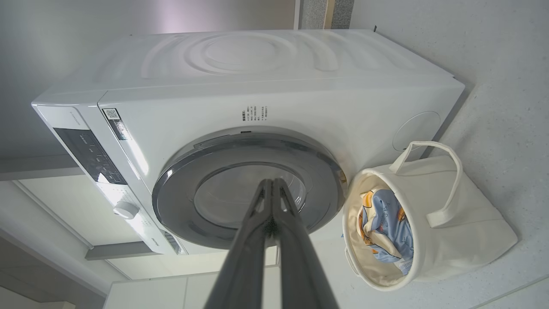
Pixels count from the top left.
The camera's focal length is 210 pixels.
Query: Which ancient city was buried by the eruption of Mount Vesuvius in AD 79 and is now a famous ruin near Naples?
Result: Pompeii
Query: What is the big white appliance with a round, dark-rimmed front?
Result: A washing machine
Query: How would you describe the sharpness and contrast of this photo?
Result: The photo looks slightly hazy and soft, with fairly low contrast.
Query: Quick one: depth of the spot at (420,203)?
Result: 373 millimeters
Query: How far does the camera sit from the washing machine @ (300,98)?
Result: 387 millimeters
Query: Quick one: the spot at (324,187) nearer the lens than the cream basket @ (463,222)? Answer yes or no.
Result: No
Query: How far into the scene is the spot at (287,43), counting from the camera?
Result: 599 millimeters
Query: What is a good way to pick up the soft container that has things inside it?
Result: Lift it by its handles
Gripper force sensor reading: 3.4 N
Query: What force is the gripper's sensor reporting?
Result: 3.4 N
